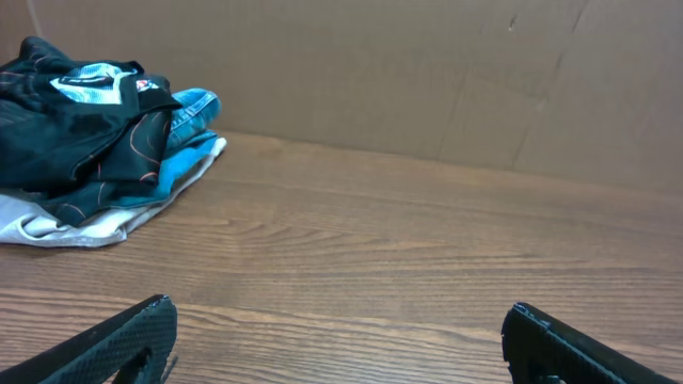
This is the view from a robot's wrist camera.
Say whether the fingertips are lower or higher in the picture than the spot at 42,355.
In the picture, the fingertips appear higher than the spot at 42,355.

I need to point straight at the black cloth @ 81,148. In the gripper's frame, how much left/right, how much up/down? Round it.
The alignment correction needed for the black cloth @ 81,148 in gripper coordinates is 24 cm left and 3 cm down.

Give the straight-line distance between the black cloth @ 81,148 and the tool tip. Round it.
The black cloth @ 81,148 lies roughly 33 cm from the fingertips.

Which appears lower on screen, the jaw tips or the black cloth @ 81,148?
In the photo, the jaw tips appear lower than the black cloth @ 81,148.

